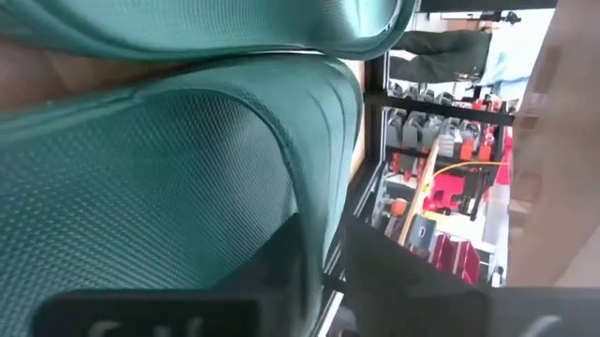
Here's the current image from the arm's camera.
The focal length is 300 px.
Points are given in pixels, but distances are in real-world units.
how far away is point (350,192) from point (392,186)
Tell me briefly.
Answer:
Straight-line distance, point (392,186) to point (350,192): 2170 millimeters.
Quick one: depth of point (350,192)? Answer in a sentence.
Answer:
Point (350,192) appears at a camera distance of 345 millimeters.
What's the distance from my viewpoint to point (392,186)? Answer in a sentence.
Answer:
The picture puts point (392,186) at a depth of 2401 millimeters.
